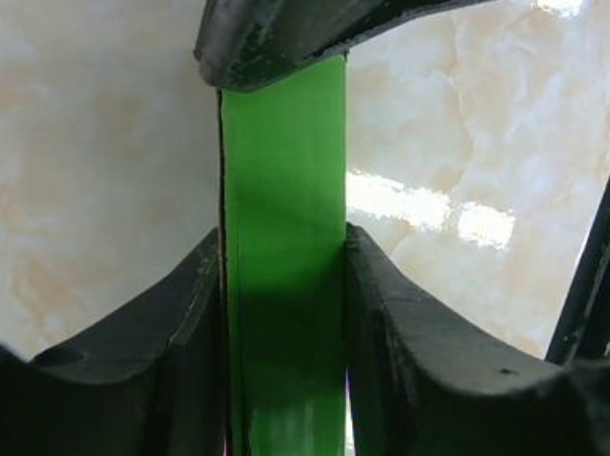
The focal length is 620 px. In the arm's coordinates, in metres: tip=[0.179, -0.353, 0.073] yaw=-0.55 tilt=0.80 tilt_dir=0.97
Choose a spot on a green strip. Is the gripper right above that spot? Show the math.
Green strip: at (285, 147)
Where the gripper would land: (288, 242)
Error right in the picture ≈ -0.002 m
Error up in the picture ≈ 0.024 m
Picture right, in the arm's axes = (cos(yaw), sin(yaw)) = (cos(-0.55), sin(-0.55)) = (0.853, -0.523)
Picture up, in the arm's axes = (-sin(yaw), cos(yaw)) = (0.523, 0.853)
Move = error right * picture right + error up * picture up = -0.002 * (0.853, -0.523) + 0.024 * (0.523, 0.853) = (0.011, 0.022) m
Target = tip + move = (0.179, -0.353) + (0.011, 0.022) = (0.190, -0.331) m
Length of the move = sqrt(0.011^2 + 0.022^2) = 0.025 m
Lined up (within 0.02 m)? 0.025 >= 0.02, so no
